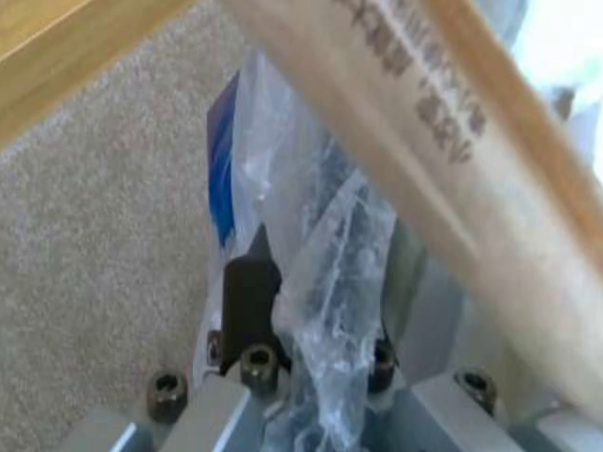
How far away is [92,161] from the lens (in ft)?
1.446

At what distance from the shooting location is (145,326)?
0.413 meters

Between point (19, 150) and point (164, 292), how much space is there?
0.176 meters

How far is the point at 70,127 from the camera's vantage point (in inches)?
17.45

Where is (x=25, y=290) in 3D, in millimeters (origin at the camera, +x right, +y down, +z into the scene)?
(-247, 43, 383)

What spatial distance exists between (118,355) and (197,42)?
0.278 m

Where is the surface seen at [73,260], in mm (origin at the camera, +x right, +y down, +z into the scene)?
(-214, 24, 407)

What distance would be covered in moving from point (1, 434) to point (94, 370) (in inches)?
3.22

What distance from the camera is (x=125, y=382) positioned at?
39.1cm

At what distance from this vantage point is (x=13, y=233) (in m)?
0.394

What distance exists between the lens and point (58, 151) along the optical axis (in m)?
0.432

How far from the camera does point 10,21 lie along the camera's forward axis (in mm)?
359

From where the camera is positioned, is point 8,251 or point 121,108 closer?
point 8,251

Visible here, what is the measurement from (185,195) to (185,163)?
0.092ft

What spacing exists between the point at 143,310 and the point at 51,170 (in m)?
0.139

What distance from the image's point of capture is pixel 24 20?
36.4 cm

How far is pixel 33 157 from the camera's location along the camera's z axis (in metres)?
0.421

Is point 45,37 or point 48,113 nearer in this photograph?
point 45,37

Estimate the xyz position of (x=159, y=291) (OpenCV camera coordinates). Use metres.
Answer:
(-0.137, 0.047, 0.427)
